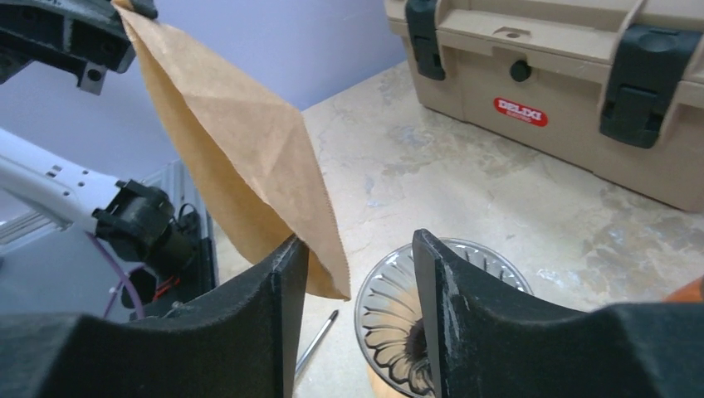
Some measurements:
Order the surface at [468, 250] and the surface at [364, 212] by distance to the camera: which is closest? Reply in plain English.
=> Pretty sure it's the surface at [468, 250].
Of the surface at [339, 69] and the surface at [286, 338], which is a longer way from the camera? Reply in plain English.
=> The surface at [339, 69] lies farther out.
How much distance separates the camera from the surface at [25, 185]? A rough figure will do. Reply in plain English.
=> 40 cm.
